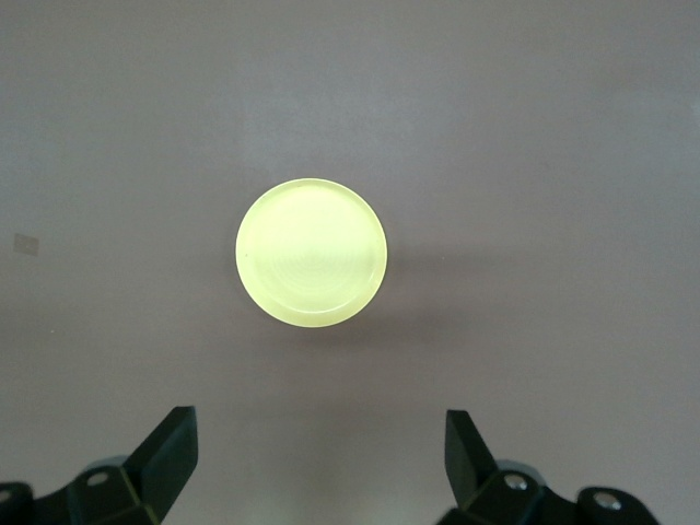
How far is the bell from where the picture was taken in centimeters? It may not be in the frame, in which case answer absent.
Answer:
absent
At which pixel can you see the yellow plate, and how far away, in centimeters? It may not be in the frame, in which case answer absent.
Answer:
<312, 252>, 53.5 centimetres
how far away is the surface at <640, 473> from the camera in this shot
Measure in centimeters.
Answer:
58.0
What's the camera's distance to the surface at <512, 152> in centimeters?
Answer:
51.6
